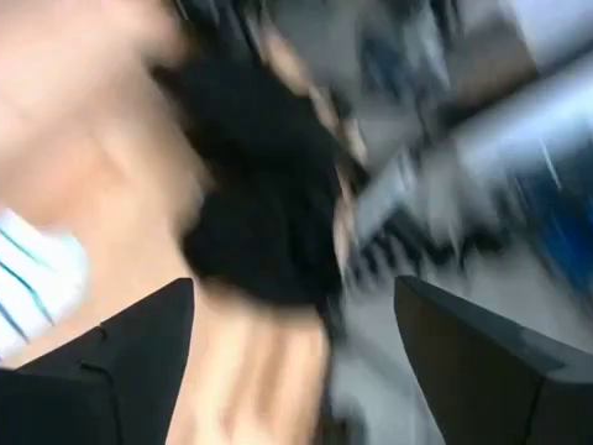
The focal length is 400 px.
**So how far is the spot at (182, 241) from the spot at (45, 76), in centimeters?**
About 21.8 centimeters, straight-line.

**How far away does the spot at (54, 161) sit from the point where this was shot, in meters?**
Close to 0.352 meters.

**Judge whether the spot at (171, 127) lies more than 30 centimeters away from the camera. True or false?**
True.

